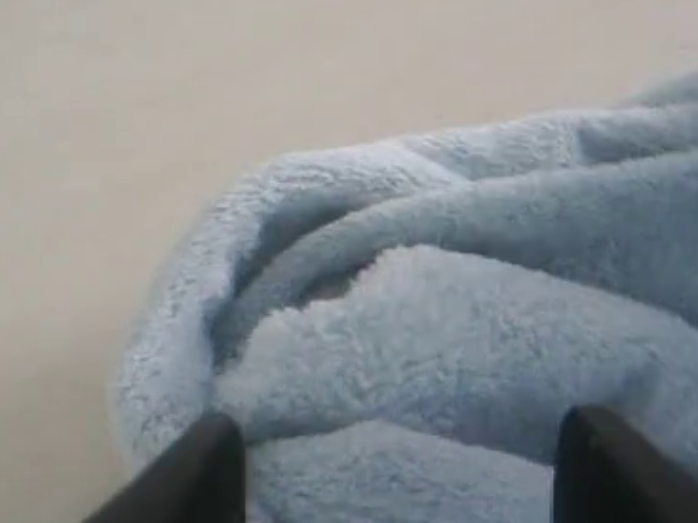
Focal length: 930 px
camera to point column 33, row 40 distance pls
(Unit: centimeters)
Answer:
25.6cm
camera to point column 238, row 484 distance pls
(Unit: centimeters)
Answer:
11.3cm
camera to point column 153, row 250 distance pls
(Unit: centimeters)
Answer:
24.2cm
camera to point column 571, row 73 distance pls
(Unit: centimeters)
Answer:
27.3cm
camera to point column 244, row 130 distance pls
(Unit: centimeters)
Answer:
25.5cm
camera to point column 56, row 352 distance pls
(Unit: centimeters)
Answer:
23.1cm
